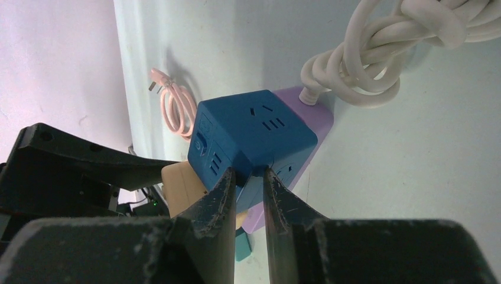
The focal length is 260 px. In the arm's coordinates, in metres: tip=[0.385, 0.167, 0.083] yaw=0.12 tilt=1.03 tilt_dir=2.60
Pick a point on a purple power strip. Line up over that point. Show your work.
Purple power strip: at (317, 116)
Spot straight below the gripper: (299, 156)
Offset right in the picture ≈ -0.007 m (measured parallel to the ground, though from here the point appears right of the landing spot)
Offset up in the picture ≈ 0.023 m
Picture right, in the arm's axes = (cos(yaw), sin(yaw)) = (cos(0.12), sin(0.12)) = (0.993, 0.120)
Picture up, in the arm's axes = (-sin(yaw), cos(yaw)) = (-0.120, 0.993)
Move = offset right × picture right + offset up × picture up = -0.007 × (0.993, 0.120) + 0.023 × (-0.120, 0.993) = (-0.010, 0.022) m
Goal = tip + move = (0.385, 0.167) + (-0.010, 0.022) = (0.375, 0.189) m
Length of the move = √((-0.010)² + 0.022²) = 0.024 m
Already lined up (within 0.02 m)? 0.024 ≥ 0.02, so no
